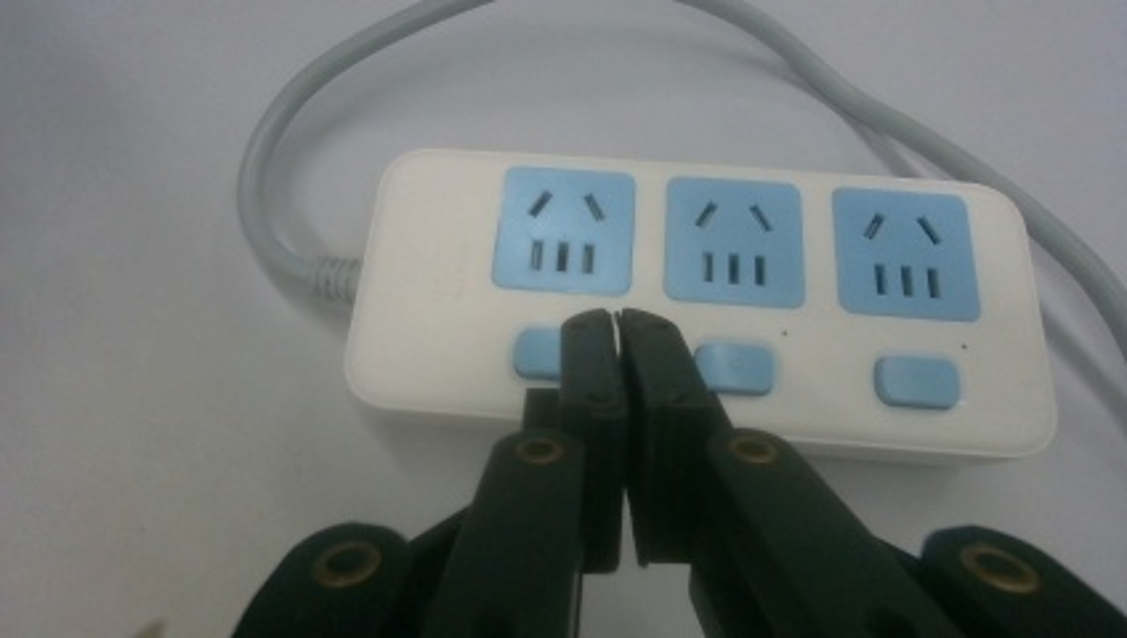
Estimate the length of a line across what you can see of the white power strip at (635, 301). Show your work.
Real size ~ 16.6 cm
Opposite edges: (359, 283), (1041, 328)
Size in the image = sqrt((1041 - 359)**2 + (328 - 283)**2) = 683 px
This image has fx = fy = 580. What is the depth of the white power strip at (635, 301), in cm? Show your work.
Depth = focal length * real size / size in the image = 580 * 16.6 / 683 = 14.1 cm
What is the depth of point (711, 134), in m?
0.189
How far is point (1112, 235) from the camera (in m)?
0.176
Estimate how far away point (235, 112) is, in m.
0.194
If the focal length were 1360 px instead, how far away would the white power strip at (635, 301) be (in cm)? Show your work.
Depth = focal length * real size / size in the image = 1360 * 16.6 / 683 = 33.1 cm
